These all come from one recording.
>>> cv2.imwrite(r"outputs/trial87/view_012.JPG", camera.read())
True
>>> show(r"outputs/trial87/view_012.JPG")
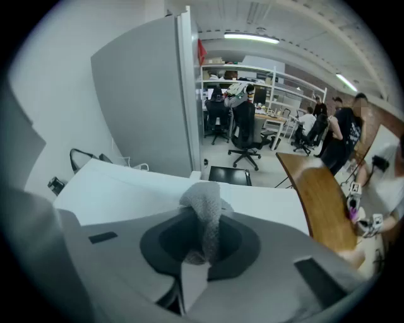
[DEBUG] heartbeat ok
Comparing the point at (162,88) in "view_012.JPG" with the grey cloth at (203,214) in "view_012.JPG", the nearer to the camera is the grey cloth at (203,214) in "view_012.JPG".
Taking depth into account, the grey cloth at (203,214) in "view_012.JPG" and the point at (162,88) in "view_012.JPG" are 0.484 m apart.
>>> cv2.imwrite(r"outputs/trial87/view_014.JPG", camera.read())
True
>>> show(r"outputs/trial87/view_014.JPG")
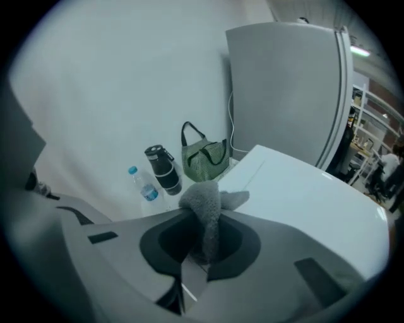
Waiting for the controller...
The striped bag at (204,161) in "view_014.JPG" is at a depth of 0.400 m.
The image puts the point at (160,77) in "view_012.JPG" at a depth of 0.305 m.
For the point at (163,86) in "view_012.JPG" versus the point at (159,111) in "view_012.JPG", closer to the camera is the point at (163,86) in "view_012.JPG".
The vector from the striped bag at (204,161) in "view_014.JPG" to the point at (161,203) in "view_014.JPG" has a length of 0.273 m.
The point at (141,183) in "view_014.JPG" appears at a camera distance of 0.328 m.
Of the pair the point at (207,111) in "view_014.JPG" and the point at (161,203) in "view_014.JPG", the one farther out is the point at (207,111) in "view_014.JPG".
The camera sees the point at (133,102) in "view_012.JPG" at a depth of 0.373 m.
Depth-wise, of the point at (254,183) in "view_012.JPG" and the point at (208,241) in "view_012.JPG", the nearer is the point at (208,241) in "view_012.JPG".
